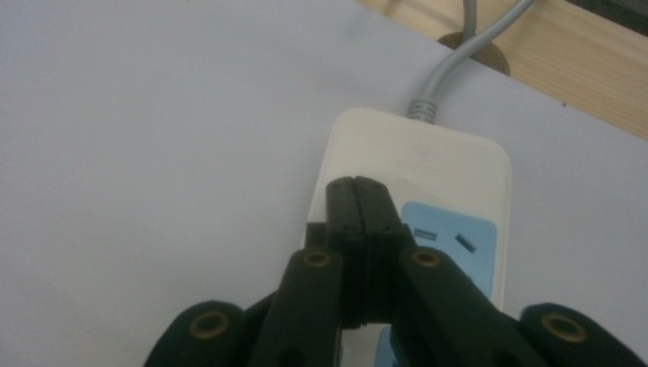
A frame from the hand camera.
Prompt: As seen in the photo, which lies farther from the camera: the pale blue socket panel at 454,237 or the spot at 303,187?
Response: the spot at 303,187

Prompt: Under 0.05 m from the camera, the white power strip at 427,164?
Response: no

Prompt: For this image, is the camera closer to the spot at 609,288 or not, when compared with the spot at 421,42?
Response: yes

